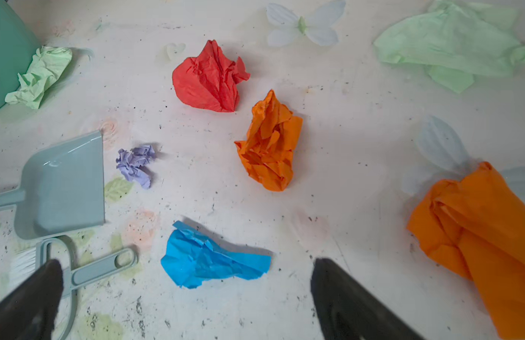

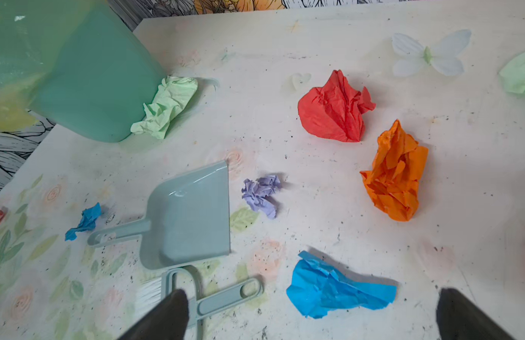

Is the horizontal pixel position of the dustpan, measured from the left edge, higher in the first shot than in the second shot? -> no
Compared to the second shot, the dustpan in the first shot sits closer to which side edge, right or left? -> left
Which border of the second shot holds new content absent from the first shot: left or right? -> left
